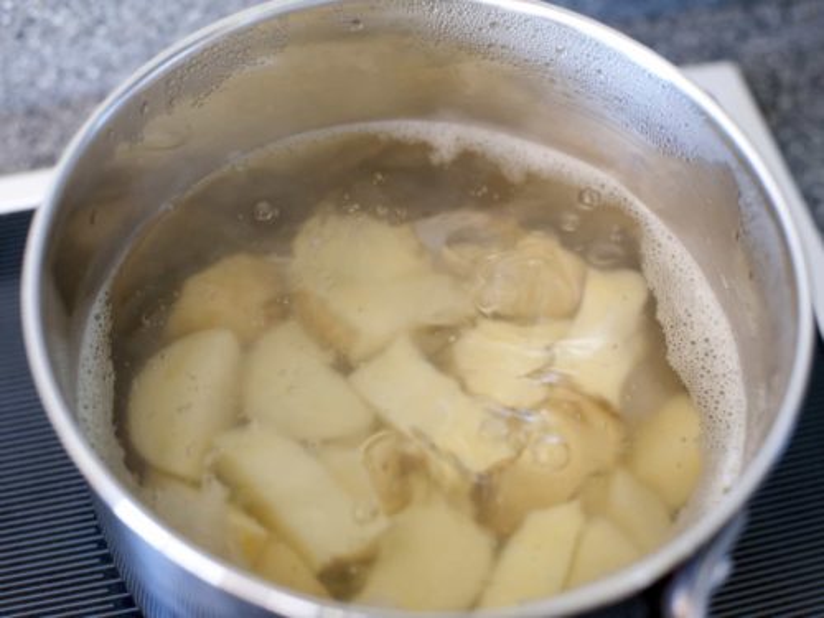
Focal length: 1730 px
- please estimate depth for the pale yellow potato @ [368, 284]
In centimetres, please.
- The z-distance from the camera to the pale yellow potato @ [368, 284] is 43.7 cm.
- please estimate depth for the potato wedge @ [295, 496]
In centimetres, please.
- The z-distance from the camera to the potato wedge @ [295, 496] is 38.9 cm.
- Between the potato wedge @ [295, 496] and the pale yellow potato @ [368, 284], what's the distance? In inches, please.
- A string stretched from the potato wedge @ [295, 496] to the pale yellow potato @ [368, 284] would measure 2.7 in.
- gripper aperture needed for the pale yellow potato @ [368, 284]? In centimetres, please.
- Measured across, the pale yellow potato @ [368, 284] comes to 3.6 cm.
